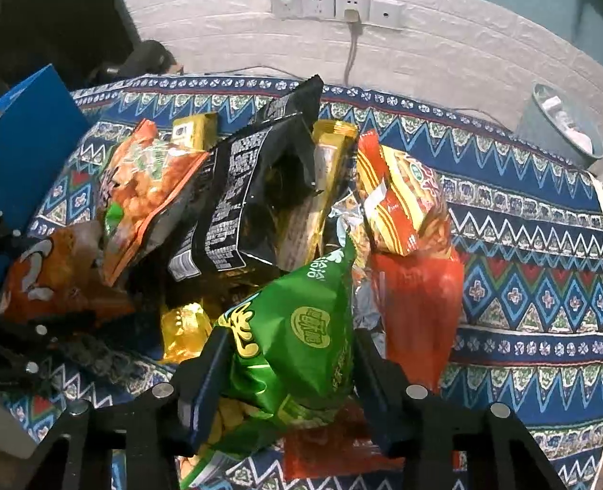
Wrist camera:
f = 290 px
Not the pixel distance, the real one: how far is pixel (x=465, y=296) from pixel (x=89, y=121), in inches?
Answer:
18.3 in
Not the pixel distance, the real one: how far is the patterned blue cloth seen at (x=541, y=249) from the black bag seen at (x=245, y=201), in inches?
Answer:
9.6 in
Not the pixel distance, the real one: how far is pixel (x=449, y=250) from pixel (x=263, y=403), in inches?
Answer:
6.3 in
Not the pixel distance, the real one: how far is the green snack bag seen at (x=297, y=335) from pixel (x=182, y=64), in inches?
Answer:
42.2 in
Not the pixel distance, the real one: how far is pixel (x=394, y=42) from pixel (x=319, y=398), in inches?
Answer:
32.4 in
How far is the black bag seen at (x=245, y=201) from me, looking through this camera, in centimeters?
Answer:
12.9 cm
